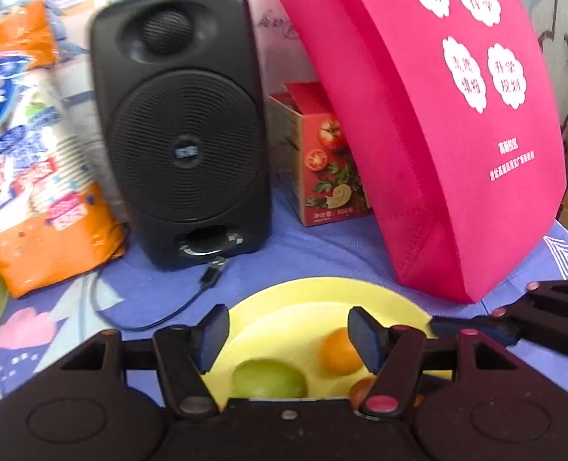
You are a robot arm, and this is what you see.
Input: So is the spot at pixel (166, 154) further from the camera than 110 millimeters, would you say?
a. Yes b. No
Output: a. Yes
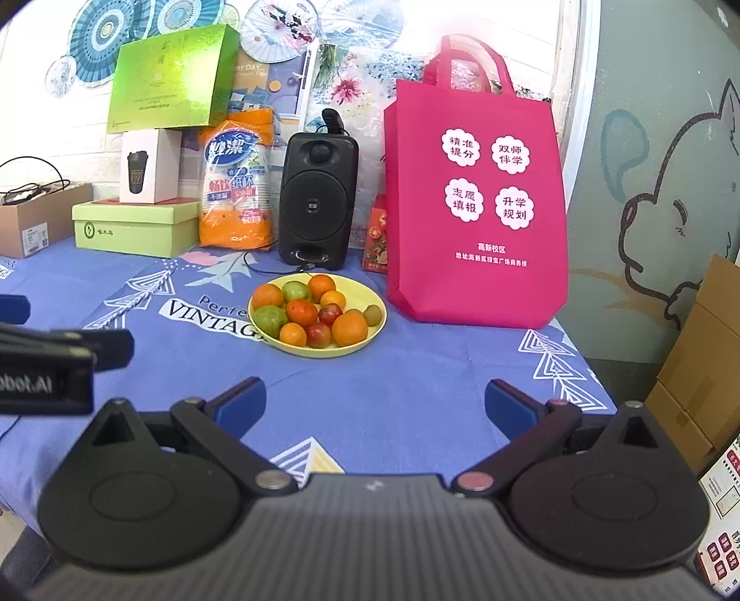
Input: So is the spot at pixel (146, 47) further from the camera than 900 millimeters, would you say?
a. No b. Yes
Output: a. No
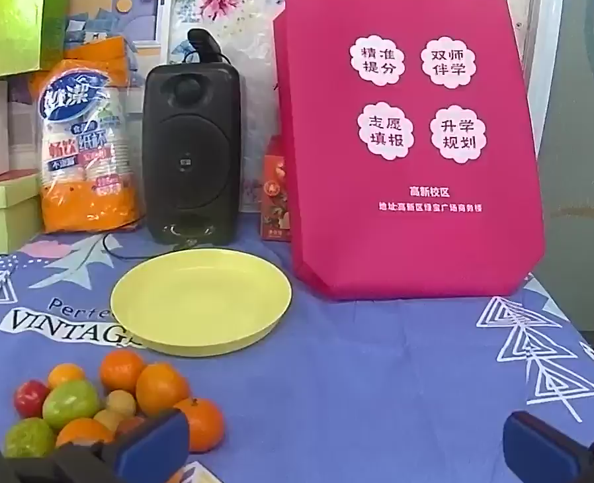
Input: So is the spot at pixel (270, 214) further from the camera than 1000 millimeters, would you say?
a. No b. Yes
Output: a. No
